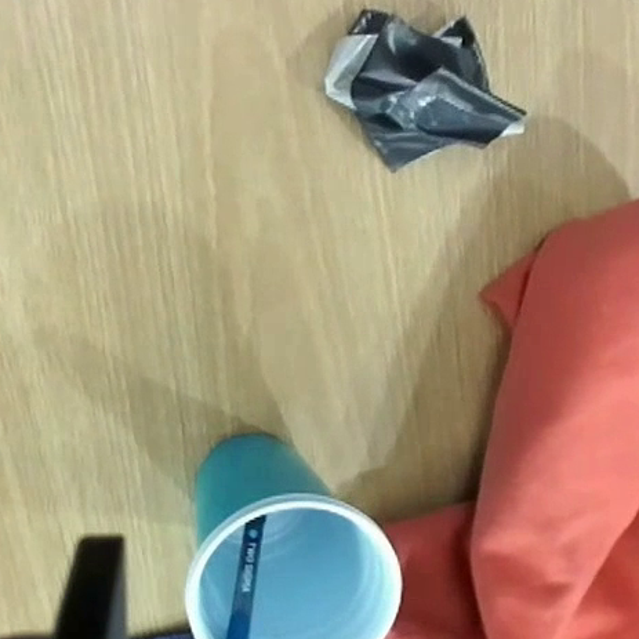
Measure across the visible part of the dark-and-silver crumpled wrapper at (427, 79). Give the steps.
Actual span ≈ 6.1 cm
Edge pixels: (359, 122), (480, 48)
Span in pixels = √((480 - 359)² + (122 - 48)²) = 142 px
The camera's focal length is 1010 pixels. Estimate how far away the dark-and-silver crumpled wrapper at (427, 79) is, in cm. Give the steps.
Depth = focal length × actual span / span in pixels = 1010 × 6.1 / 142 = 43.4 cm
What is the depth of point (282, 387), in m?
0.536
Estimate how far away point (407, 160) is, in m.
0.490
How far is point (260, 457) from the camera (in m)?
0.505
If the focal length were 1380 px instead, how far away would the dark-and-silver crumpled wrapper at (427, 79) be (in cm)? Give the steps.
Depth = focal length × actual span / span in pixels = 1380 × 6.1 / 142 = 59.3 cm
